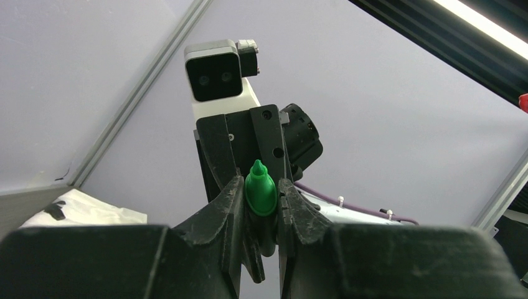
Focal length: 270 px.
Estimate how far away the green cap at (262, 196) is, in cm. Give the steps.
True size ≈ 2.4 cm
Endpoints: (250, 171), (271, 213)
Apparent size = √((271 - 250)² + (213 - 171)²) = 47 px
Distance = focal length · true size / apparent size = 270 · 2.4 / 47 = 13.8 cm
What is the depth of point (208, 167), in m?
0.206
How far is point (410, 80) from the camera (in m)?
0.769
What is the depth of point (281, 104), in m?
0.795
